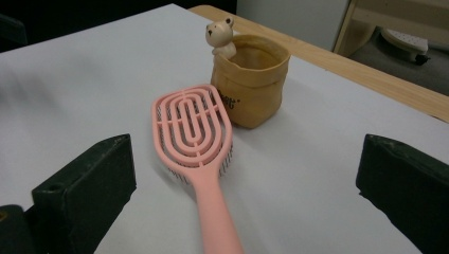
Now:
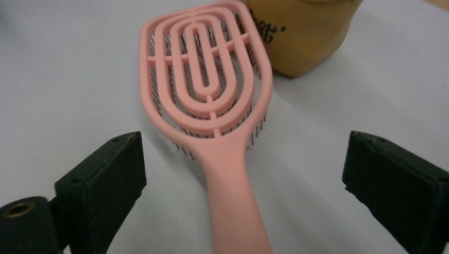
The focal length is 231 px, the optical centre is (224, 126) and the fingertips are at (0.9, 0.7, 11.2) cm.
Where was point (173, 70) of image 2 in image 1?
[172, 129]
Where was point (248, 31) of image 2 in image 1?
[217, 103]
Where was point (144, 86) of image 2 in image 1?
[156, 139]
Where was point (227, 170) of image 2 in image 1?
[207, 185]
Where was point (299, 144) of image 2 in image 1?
[255, 170]
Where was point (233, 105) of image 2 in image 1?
[210, 147]
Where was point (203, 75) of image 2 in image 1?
[191, 131]
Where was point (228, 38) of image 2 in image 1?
[205, 108]
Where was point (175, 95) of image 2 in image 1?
[174, 144]
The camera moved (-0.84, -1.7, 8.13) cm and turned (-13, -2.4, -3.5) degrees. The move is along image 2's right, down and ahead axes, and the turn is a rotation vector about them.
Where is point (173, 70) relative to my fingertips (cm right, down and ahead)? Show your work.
Same point in image 1: (172, 129)
Lens distortion: small
Corrected for the turn = (172, 129) rotated by (13, 2.4, 3.5) degrees = (182, 73)
Disparity in x = 182 - 173 = 9 px, too small to triangulate
Depth: about 13.4 cm
Right of the camera = (x - centre x) * depth / focal length = (173 - 224) * 13.4 / 231 = -3.0 cm
Down from the camera = (y - centre y) * depth / focal length = (70 - 126) * 13.4 / 231 = -3.2 cm
Offset = (right, down, depth) - fingertips = (-3.0, -3.2, 13.4) - (0.9, 0.7, 11.2) = (-3.9, -3.9, 2.2) cm
Between the fingers? no
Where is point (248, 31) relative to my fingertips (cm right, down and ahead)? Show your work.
Same point in image 1: (217, 103)
Lens distortion: small
Corrected for the turn = (217, 103) rotated by (13, 2.4, 3.5) degrees = (230, 48)
Disparity in x = 230 - 248 = -18 px
Pixels from centre = 230 - 224 = 6 px
Depth = (focal length * move right - pixels from centre * move ahead) / disparity = (231 * (-0.84) - 6 * 8.13) / (-18) = (-194.04 - 48.78) / (-18) = -242.82 / (-18) = 13.5 cm
Right of the camera = (x - centre x) * depth / focal length = (248 - 224) * 13.5 / 231 = 1.4 cm
Down from the camera = (y - centre y) * depth / focal length = (31 - 126) * 13.5 / 231 = -5.6 cm
Offset = (right, down, depth) - fingertips = (1.4, -5.6, 13.5) - (0.9, 0.7, 11.2) = (0.5, -6.3, 2.3) cm
Between the fingers? no
